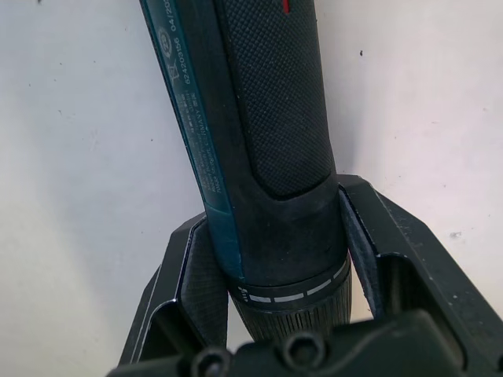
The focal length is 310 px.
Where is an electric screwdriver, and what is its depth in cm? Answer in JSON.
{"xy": [240, 62], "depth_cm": 6.1}
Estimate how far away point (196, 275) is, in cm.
7.1
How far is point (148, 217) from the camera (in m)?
0.106
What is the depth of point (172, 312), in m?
0.062
